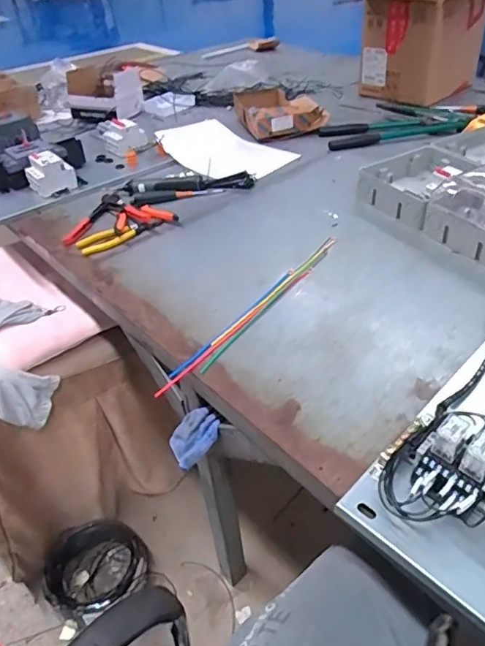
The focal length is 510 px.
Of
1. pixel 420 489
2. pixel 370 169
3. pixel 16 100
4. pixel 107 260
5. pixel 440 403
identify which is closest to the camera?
pixel 420 489

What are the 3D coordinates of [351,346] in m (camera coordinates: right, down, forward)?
(0.146, 0.032, 0.679)

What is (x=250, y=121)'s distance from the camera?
1.263m

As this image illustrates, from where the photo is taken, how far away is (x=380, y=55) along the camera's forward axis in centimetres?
140.0

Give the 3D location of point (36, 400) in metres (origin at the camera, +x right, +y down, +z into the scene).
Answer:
(-0.351, 0.131, 0.893)

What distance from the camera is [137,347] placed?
805mm

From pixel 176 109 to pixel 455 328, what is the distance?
1.068 metres

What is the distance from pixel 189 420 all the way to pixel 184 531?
59.2 centimetres

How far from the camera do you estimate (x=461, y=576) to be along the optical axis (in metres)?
0.451

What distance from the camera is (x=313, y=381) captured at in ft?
2.081

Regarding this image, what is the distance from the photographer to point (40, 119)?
1.441 m

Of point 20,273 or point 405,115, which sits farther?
point 405,115

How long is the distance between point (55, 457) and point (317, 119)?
0.982 metres

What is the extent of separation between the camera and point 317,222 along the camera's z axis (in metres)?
0.932

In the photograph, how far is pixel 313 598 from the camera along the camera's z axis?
537 millimetres

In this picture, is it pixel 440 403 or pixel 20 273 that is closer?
pixel 440 403

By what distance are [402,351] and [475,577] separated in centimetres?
28.5

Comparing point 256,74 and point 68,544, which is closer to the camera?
point 68,544

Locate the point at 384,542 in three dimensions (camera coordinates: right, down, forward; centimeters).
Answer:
(13.1, 20.3, 47.7)

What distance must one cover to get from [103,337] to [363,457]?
0.597 metres

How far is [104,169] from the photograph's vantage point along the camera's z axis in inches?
46.07

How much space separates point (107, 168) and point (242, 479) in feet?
2.526

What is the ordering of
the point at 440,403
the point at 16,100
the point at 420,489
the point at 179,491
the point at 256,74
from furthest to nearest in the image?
the point at 256,74
the point at 16,100
the point at 179,491
the point at 440,403
the point at 420,489
